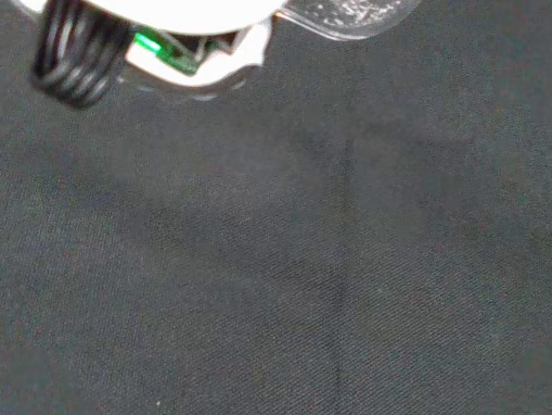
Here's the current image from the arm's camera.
Check: the spot at (66,290) nearer than 30 cm to camera? Yes
I'd like the distance from the camera to the spot at (219,178). Measure in cm. Roughly 17.9 cm
What's the distance to the spot at (29,159) from the camera position in cm? Roughly 16.5 cm
the depth at the spot at (546,102) in cm? Roughly 22.8 cm
depth of the spot at (438,242)
Measure in cm. Roughly 19.3 cm
Find the distance between the spot at (420,276) and the camera. Measure in cm. Roughly 18.6 cm
Please compute the straight-line distance between the spot at (420,276) and the spot at (438,242). Measure in cm. Roughly 1.3 cm
